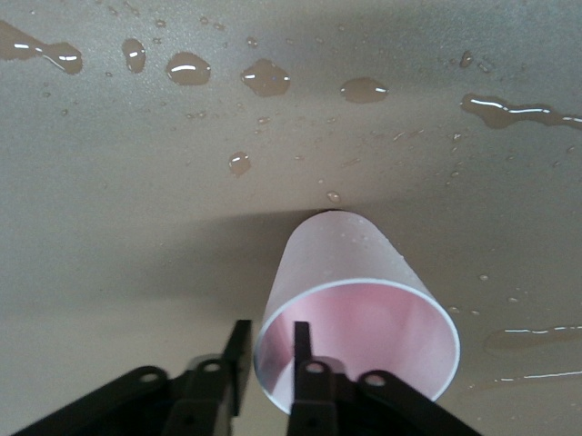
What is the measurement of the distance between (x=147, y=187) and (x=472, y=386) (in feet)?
0.857

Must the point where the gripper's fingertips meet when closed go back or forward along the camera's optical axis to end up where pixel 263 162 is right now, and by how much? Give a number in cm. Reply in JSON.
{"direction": "forward", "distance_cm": 2.1}

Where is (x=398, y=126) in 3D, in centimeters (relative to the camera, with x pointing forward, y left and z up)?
(17.6, -5.3, 4.8)

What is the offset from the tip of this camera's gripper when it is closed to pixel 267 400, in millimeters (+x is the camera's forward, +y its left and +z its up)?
(100, 9, -72)

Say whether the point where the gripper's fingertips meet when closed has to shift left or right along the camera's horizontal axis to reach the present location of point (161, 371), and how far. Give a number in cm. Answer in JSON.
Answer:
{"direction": "left", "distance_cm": 3.4}

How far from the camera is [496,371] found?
0.250 metres

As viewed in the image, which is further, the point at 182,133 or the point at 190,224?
the point at 190,224

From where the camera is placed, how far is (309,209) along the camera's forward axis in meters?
0.196

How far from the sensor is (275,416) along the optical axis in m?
0.272

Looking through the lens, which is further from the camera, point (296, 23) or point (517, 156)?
point (517, 156)

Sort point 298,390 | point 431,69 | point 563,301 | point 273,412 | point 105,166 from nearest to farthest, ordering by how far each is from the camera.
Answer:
point 298,390 < point 431,69 < point 105,166 < point 563,301 < point 273,412

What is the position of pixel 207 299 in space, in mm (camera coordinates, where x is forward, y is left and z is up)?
(224, 55, -49)

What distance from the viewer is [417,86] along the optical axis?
168 mm

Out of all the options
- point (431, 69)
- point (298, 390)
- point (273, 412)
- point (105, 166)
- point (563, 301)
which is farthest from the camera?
point (273, 412)

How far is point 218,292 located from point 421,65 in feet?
0.556

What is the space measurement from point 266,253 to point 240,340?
72 mm

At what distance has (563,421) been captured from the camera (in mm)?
272

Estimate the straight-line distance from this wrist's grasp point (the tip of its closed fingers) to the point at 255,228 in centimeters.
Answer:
7.1

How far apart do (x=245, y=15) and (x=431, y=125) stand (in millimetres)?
102

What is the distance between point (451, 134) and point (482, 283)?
9.9 centimetres

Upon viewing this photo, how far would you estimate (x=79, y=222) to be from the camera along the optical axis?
0.201 meters

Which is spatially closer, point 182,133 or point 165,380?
point 165,380

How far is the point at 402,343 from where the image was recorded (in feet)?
0.524

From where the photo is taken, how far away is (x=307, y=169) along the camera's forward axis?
186 mm

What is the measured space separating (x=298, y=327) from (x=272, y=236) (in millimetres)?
64

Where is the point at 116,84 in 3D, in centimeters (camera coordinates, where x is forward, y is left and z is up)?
(16.9, 8.5, 6.6)

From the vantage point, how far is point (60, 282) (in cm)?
21.9
